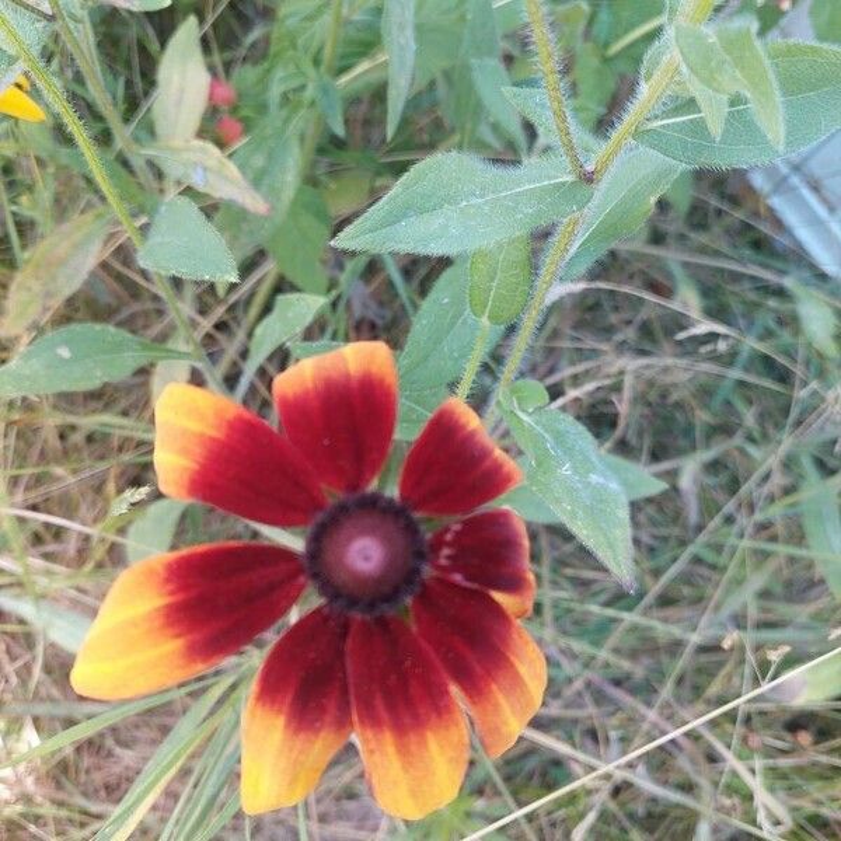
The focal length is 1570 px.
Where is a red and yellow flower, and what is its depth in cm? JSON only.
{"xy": [360, 573], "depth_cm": 24.7}
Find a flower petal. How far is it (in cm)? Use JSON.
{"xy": [182, 616], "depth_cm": 23.0}
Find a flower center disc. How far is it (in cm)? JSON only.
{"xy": [366, 554], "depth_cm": 24.8}
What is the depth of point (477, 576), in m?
0.245
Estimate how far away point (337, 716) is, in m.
0.237
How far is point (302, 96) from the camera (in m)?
0.294
